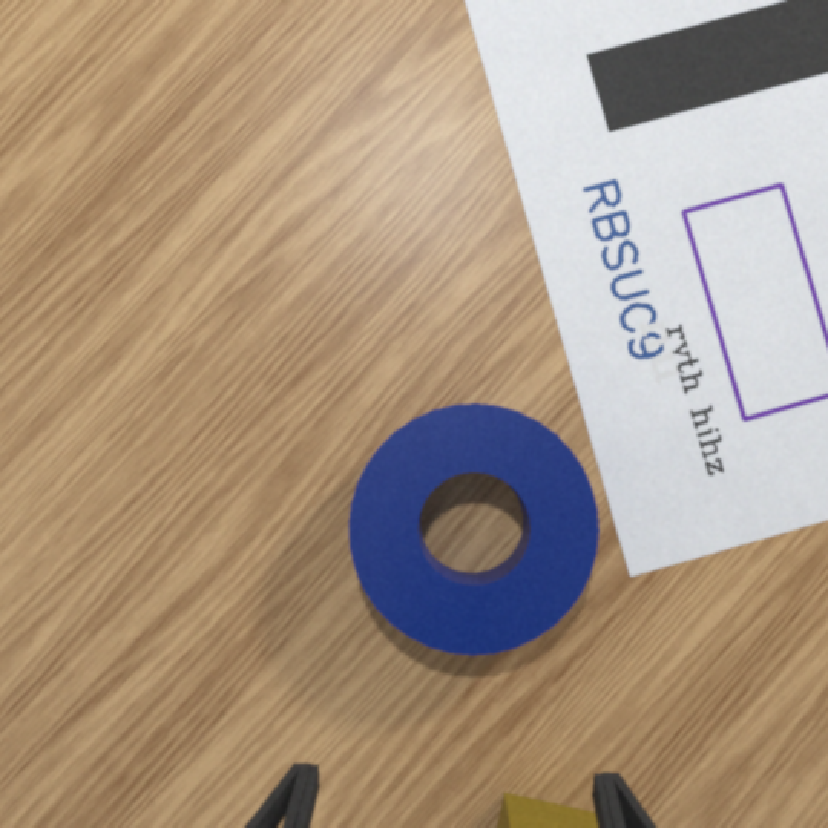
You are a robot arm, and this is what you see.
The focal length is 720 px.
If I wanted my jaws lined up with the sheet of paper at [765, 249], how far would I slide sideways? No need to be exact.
Approximately 9 centimeters to the right.
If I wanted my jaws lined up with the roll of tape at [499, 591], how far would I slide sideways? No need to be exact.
Approximately 1 centimeter to the right.
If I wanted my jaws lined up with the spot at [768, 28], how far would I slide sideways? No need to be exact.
Approximately 10 centimeters to the right.
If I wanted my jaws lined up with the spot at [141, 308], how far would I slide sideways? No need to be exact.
Approximately 10 centimeters to the left.
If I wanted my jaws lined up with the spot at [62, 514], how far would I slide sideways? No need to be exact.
Approximately 12 centimeters to the left.
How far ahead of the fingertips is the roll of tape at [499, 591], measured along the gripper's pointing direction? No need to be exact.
8 centimeters or so.
